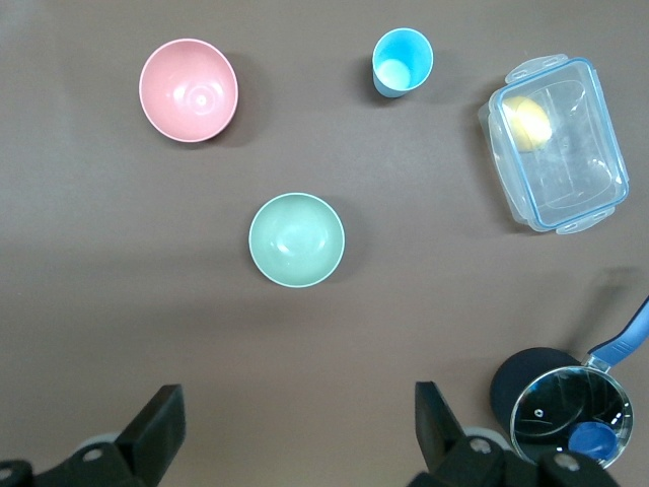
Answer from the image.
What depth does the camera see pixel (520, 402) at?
about 56.4 cm

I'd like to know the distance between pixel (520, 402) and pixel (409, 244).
about 28.0 cm

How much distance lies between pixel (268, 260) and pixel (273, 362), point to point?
about 17.3 cm

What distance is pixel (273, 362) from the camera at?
about 63.5 cm

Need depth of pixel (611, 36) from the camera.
about 56.0 cm

